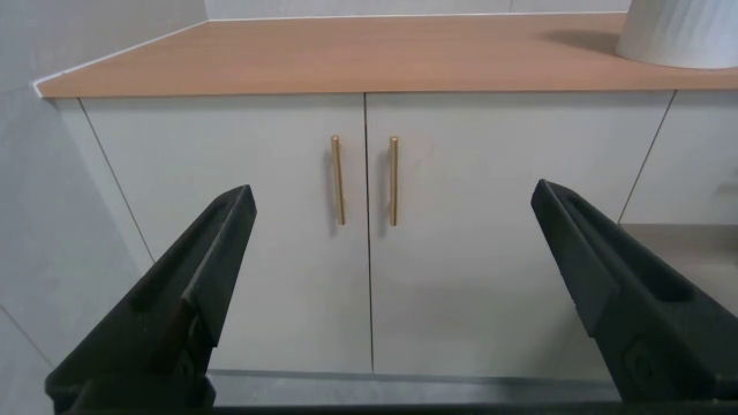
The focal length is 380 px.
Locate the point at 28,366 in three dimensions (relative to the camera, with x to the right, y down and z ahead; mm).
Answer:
(-450, 203, 488)

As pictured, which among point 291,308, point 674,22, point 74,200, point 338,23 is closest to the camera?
point 674,22

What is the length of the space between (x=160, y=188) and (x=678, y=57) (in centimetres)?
73.7

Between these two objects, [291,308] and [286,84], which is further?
[291,308]

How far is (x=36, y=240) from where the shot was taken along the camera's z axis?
0.49 meters

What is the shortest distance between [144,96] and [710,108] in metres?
0.73

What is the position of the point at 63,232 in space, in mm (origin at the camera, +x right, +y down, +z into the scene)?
(-439, 28, 531)

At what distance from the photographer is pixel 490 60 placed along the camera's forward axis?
0.53m

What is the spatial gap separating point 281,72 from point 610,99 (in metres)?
0.43

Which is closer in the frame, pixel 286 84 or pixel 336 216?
pixel 286 84

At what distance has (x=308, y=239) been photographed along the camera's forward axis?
625 millimetres

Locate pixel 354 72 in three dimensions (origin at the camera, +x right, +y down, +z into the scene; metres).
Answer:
(-0.018, -0.185, 0.491)

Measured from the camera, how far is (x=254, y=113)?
50.0 centimetres

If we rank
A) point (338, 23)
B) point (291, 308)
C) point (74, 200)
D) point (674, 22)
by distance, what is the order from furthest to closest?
1. point (338, 23)
2. point (291, 308)
3. point (74, 200)
4. point (674, 22)

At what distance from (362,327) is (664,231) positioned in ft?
1.81

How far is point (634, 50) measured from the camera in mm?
495

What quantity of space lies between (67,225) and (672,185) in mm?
886

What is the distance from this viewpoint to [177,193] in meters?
0.58

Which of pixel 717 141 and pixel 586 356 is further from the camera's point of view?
pixel 586 356

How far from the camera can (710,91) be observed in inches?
18.07

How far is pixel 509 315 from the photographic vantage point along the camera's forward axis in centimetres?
72.1

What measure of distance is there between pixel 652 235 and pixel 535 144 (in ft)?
0.91

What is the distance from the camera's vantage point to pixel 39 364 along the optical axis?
50.4 cm
